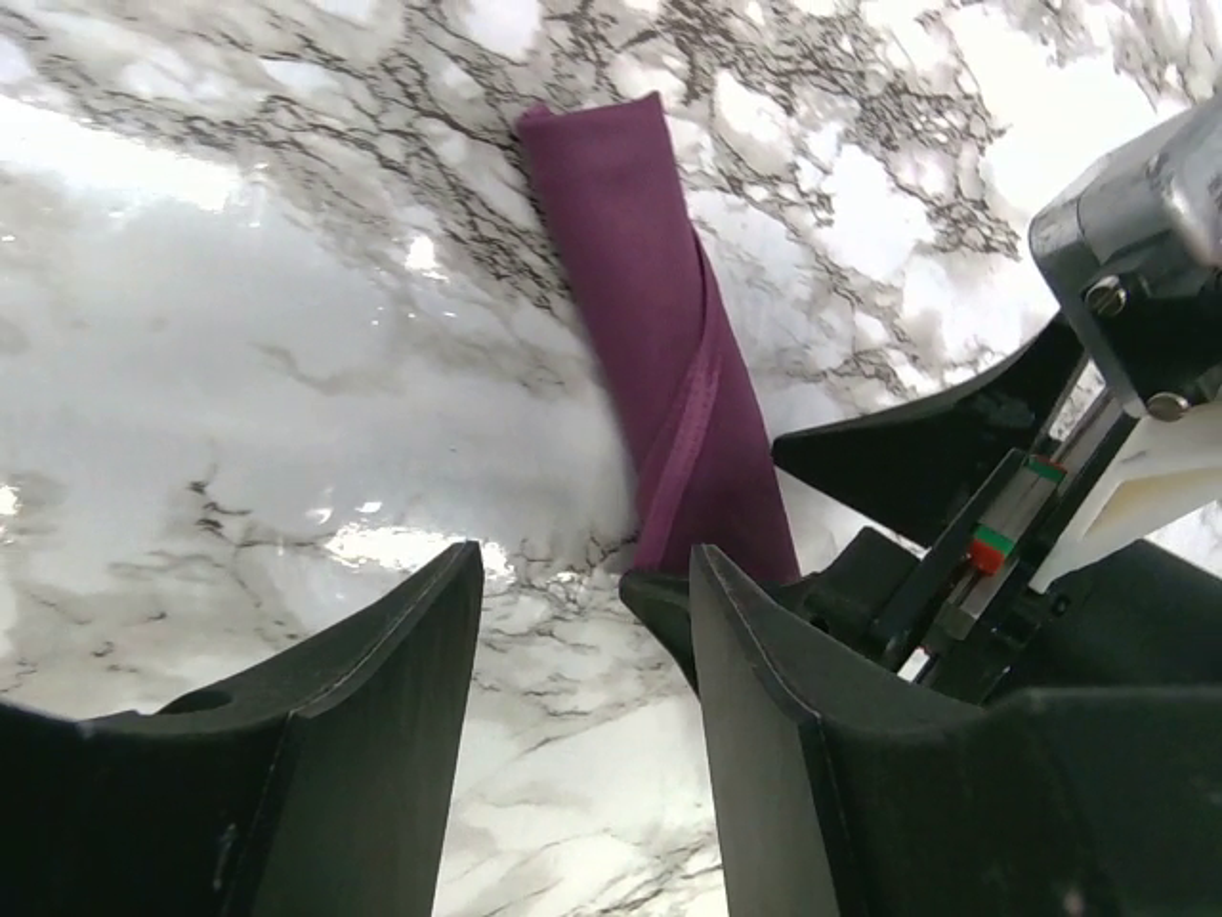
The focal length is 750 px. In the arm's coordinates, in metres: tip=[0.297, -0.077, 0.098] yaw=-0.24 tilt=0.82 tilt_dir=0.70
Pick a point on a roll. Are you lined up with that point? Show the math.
Roll: pixel (657, 363)
Going straight down, the gripper lands at: (442, 473)
Gap right in the picture ≈ 0.065 m
Gap up in the picture ≈ 0.029 m
Picture right, in the arm's axes = (cos(yaw), sin(yaw)) = (cos(-0.24), sin(-0.24)) = (0.971, -0.238)
Picture up, in the arm's axes = (-sin(yaw), cos(yaw)) = (0.238, 0.971)
Move = gap right × picture right + gap up × picture up = 0.065 × (0.971, -0.238) + 0.029 × (0.238, 0.971) = (0.070, 0.013) m
New position = tip + move = (0.297, -0.077) + (0.070, 0.013) = (0.367, -0.064) m
Length of the move = √(0.070² + 0.013²) = 0.071 m
Lined up (within 0.02 m)? 0.071 ≥ 0.02, so no
